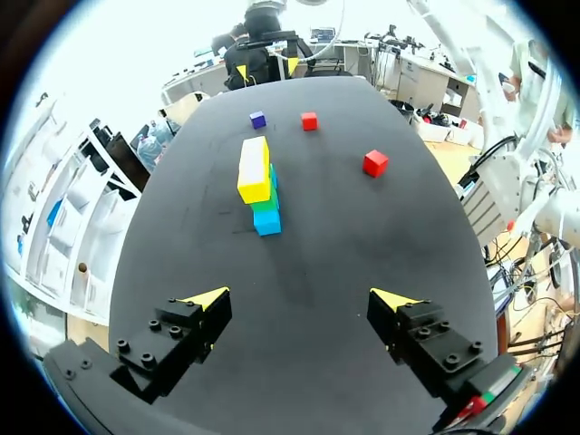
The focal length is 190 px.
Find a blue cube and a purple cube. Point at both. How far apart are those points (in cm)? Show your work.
Blue cube: pixel (266, 221), depth ≈ 24.0 cm
Purple cube: pixel (258, 120), depth ≈ 39.8 cm
Gap in the image plane ≈ 24.5 cm
Depth gap = 39.8 − 24.0 = 15.8 cm
Total distance = √(gap in the image plane² + depth gap²) = √(24.5² + 15.8²) = 29.2 cm
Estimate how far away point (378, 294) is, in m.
0.094
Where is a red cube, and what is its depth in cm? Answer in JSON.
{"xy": [375, 163], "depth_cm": 27.5}
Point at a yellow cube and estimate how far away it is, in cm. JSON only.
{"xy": [252, 177], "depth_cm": 19.8}
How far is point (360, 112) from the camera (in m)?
0.418
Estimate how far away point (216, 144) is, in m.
0.406
